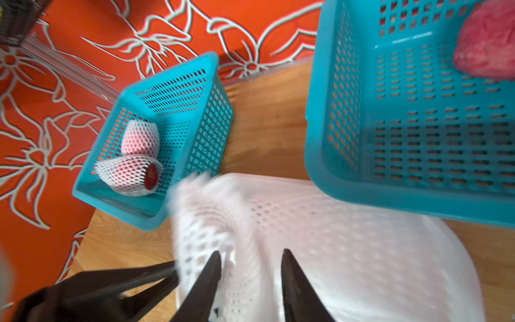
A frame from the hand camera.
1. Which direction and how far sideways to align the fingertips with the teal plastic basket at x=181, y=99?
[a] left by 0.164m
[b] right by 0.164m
a
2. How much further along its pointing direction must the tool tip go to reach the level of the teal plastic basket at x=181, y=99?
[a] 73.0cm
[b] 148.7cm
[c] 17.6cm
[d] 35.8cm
d
